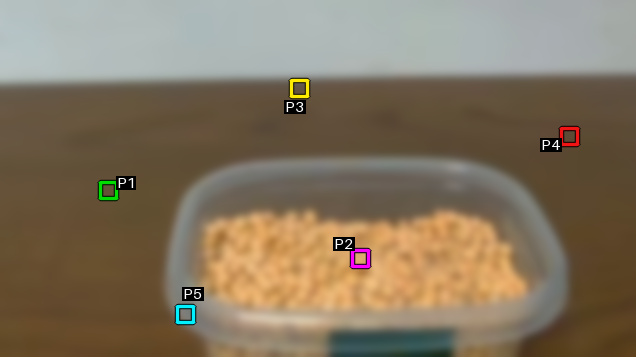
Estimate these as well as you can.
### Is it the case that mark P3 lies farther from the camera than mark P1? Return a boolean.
true

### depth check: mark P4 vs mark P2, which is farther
mark P4

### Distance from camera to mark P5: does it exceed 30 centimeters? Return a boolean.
false

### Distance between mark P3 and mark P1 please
20.6 centimeters

